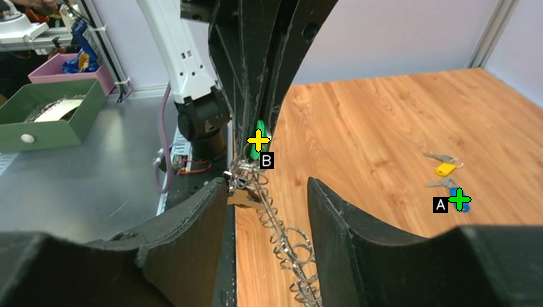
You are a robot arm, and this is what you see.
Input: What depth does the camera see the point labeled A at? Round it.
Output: 0.45 m
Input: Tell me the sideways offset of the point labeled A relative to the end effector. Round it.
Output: right 0.32 m
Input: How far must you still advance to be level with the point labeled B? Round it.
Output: 0.02 m
